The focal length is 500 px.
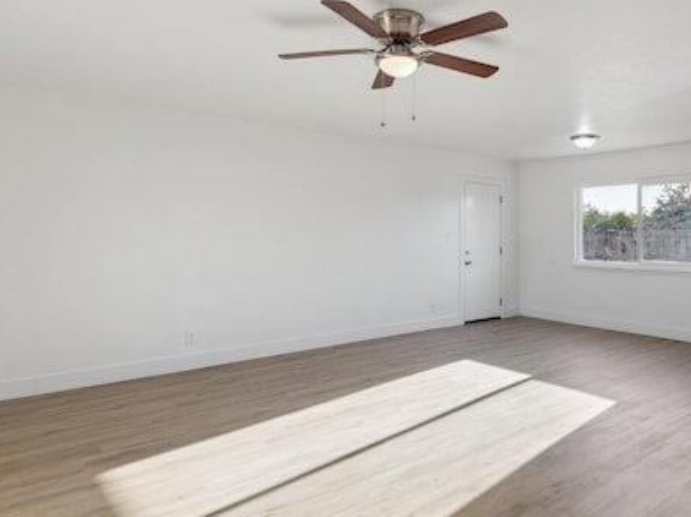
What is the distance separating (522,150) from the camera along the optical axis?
6.93m

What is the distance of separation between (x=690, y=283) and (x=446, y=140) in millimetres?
3621

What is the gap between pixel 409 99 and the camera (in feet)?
14.6

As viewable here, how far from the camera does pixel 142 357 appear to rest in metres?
5.23

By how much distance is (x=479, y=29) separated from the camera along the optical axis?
224 cm

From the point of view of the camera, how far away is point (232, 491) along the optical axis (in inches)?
115

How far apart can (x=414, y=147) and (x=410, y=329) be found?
253 cm

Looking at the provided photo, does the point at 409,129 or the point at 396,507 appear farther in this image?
the point at 409,129

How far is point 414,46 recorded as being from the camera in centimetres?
276

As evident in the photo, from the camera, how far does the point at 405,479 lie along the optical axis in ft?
9.63

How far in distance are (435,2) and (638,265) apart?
554 cm

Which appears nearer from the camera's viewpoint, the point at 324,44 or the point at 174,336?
the point at 324,44

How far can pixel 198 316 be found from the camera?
18.0ft

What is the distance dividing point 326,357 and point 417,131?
282 cm

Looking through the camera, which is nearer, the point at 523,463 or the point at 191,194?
the point at 523,463

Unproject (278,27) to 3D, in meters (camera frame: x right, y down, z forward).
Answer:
(-0.39, -1.38, 2.97)

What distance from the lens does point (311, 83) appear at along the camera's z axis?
4101 mm

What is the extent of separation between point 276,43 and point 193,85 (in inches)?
53.7

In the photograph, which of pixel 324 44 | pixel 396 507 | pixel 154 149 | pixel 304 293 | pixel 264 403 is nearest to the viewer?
pixel 396 507

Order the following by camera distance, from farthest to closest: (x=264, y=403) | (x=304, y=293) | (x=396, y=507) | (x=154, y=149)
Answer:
(x=304, y=293)
(x=154, y=149)
(x=264, y=403)
(x=396, y=507)

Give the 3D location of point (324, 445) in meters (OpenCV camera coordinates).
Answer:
(-0.11, 1.20, 3.44)

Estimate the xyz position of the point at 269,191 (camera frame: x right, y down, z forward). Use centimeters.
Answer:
(-82, -78, 583)

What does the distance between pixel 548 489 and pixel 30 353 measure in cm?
426
